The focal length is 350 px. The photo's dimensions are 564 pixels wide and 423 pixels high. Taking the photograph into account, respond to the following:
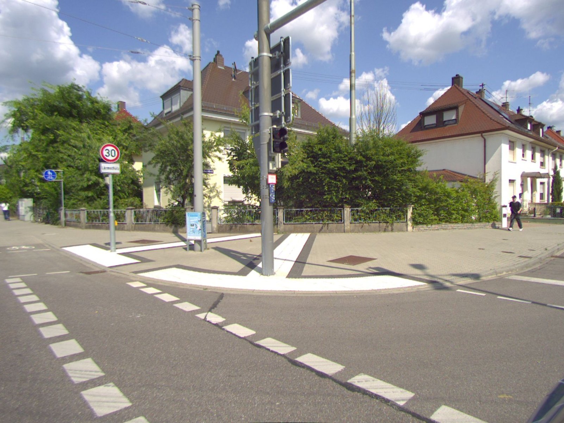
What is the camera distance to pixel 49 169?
79.1 ft

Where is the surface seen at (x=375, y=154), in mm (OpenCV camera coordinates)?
(4220, -2433, 15567)

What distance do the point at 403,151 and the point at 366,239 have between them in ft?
17.4

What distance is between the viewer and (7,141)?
86.1 feet

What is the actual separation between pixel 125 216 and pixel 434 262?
14903 millimetres

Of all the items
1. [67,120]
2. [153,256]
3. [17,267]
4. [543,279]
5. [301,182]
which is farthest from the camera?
[67,120]

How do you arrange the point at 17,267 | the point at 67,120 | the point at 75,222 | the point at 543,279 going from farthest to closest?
the point at 67,120, the point at 75,222, the point at 17,267, the point at 543,279

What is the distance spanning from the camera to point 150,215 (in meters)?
18.3

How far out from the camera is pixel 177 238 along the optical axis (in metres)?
14.8

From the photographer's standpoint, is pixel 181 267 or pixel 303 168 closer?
pixel 181 267

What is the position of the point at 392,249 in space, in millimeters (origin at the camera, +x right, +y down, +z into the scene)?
(3537, 1155, 11149)

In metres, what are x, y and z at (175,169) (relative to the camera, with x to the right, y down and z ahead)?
(-5.04, -1.95, 16.66)

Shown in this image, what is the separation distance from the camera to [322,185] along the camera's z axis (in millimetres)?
16085

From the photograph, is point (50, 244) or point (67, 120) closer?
point (50, 244)

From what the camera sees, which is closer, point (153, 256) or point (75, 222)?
point (153, 256)

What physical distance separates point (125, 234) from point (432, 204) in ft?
48.8

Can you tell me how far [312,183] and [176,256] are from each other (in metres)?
7.68

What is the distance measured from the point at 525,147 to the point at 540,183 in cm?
462

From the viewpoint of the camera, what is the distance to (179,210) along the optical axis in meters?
17.0

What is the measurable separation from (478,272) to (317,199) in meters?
9.16

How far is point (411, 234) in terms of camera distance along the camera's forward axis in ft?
48.6

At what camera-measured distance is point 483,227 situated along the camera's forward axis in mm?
17407

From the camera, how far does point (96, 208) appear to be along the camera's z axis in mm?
18969
